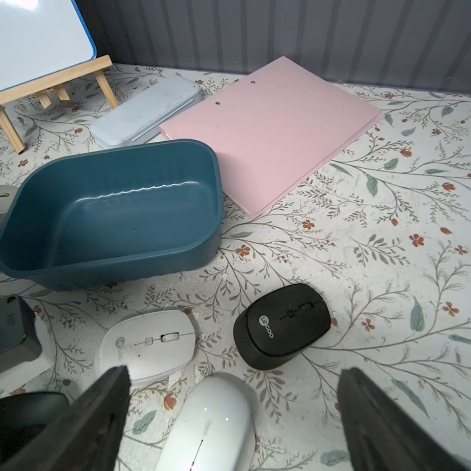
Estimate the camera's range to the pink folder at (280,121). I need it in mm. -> 449
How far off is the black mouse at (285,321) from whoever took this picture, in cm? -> 24.9
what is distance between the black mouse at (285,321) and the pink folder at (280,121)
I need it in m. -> 0.323
